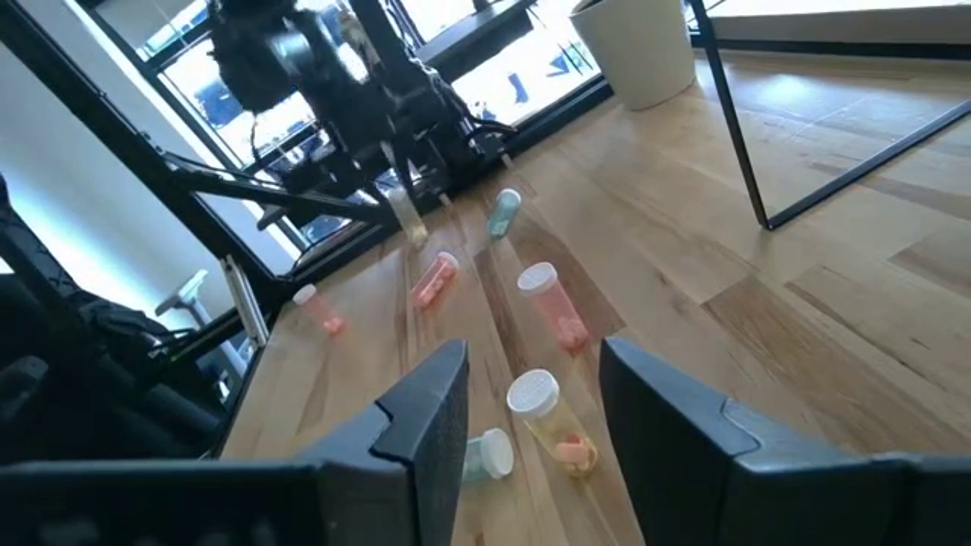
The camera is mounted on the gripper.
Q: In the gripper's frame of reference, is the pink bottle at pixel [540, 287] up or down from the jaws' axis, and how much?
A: 66 mm down.
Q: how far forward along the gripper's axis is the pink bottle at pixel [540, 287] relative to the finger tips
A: 203 mm.
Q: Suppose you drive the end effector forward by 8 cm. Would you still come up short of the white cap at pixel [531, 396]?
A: Yes.
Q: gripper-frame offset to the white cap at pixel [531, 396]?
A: 7 mm right, 91 mm down, 117 mm forward.
